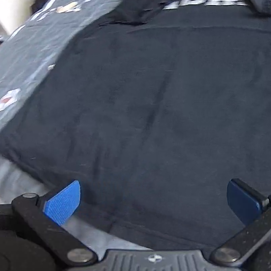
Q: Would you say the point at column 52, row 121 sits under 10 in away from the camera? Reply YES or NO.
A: NO
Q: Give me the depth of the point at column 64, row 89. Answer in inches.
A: That's 16.4 in.
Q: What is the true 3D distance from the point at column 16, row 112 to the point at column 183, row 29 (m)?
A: Somewhere around 0.345 m.
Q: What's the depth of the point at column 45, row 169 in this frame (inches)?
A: It's about 12.7 in away.
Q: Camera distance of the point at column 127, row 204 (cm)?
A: It's 24.9 cm away.
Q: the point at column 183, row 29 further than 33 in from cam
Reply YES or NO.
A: NO
